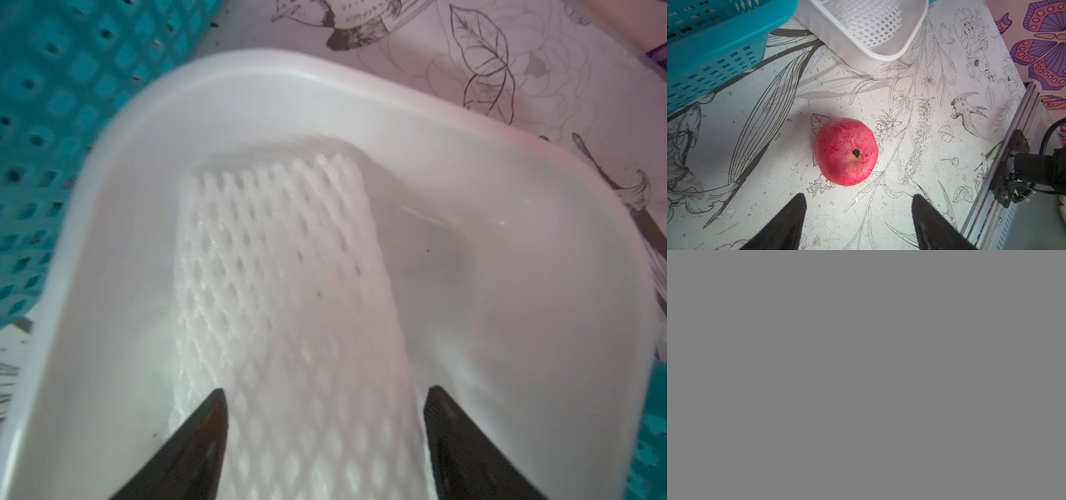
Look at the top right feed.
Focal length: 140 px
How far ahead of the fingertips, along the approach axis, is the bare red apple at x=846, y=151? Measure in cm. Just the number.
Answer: 4.6
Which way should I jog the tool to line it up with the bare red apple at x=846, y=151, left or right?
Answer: left
